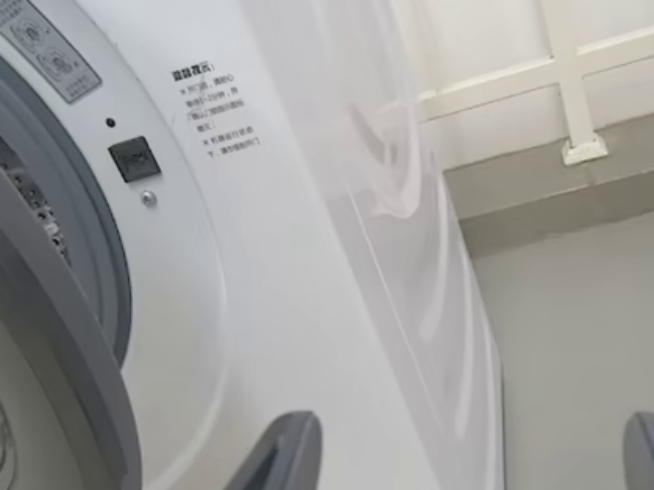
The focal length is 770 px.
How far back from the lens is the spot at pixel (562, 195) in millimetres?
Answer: Around 1023 mm.
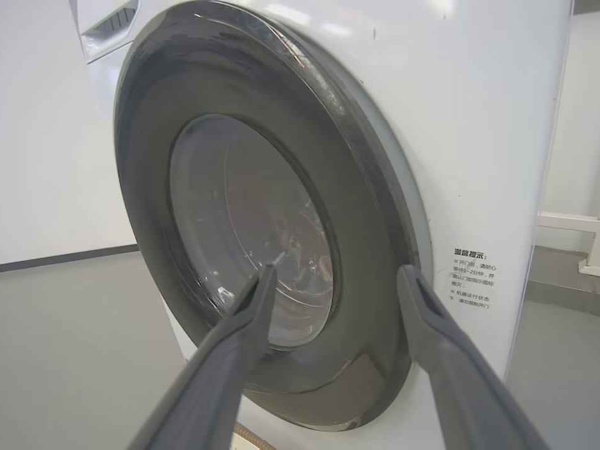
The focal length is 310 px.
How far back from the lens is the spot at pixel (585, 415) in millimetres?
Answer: Around 484 mm.
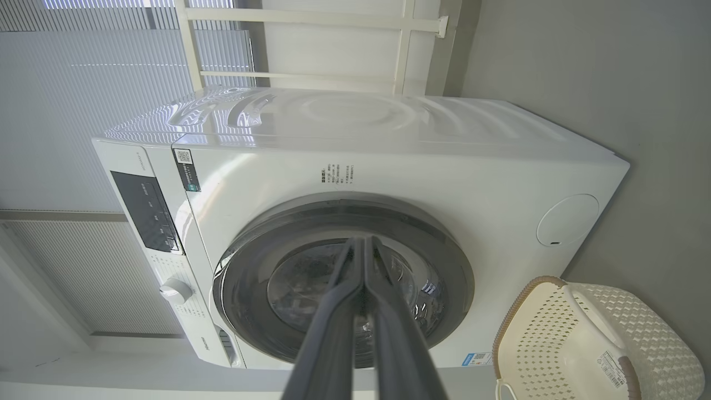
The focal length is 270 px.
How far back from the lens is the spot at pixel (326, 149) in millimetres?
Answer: Around 359 mm.
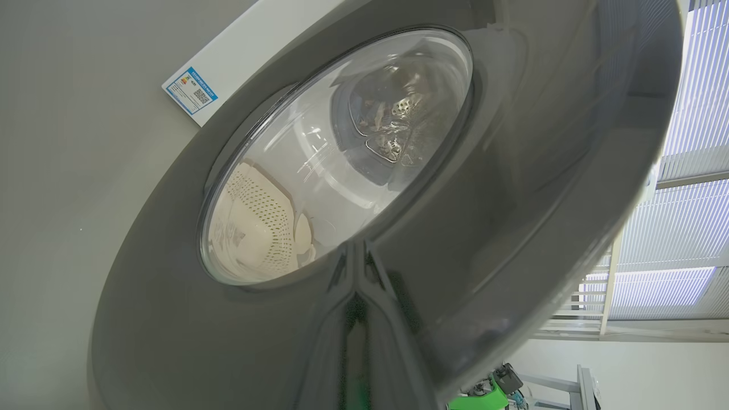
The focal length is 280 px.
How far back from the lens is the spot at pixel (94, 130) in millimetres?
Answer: Around 447 mm.
